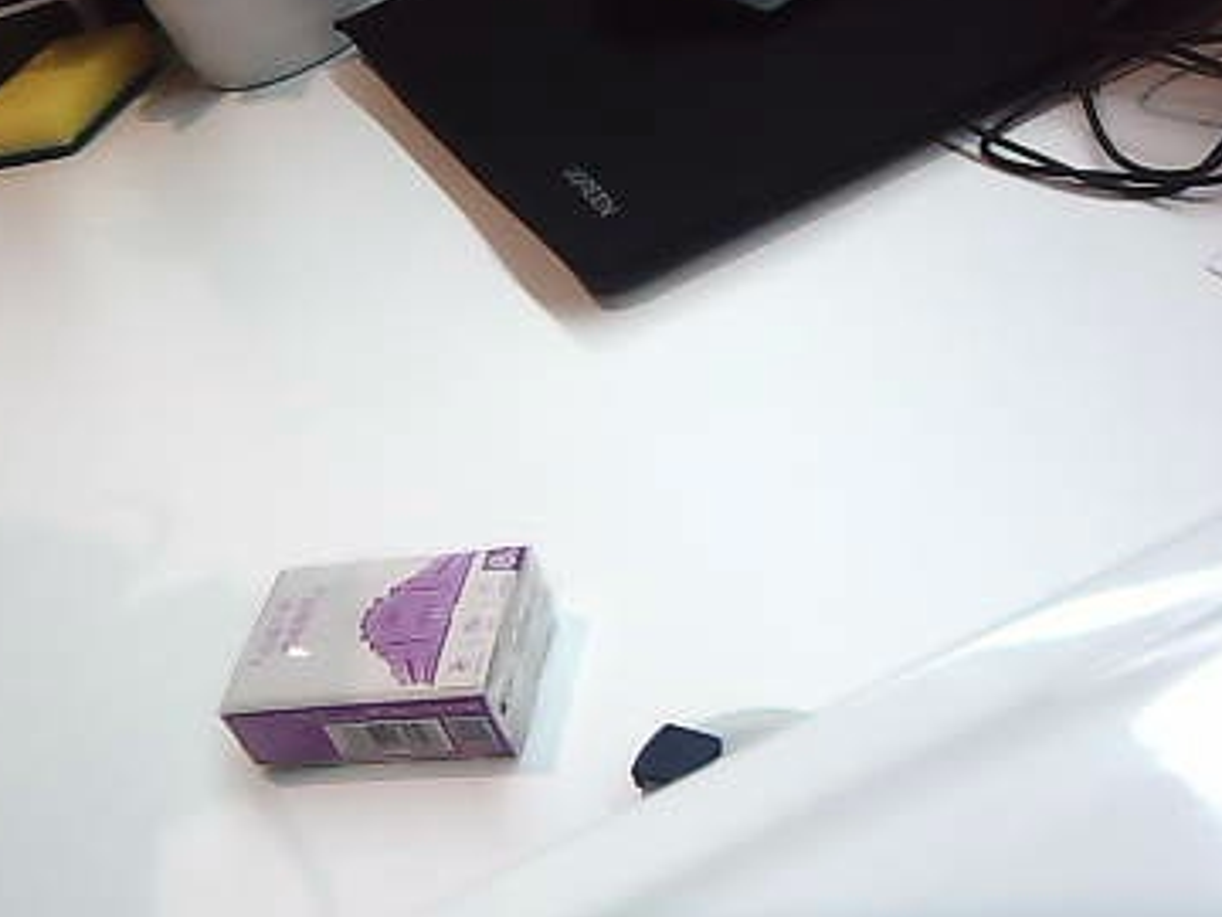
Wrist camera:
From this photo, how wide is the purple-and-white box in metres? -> Roughly 0.054 meters.
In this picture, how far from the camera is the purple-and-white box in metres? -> Maybe 0.387 meters.
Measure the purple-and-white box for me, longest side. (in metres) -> Best guess, 0.080 meters.
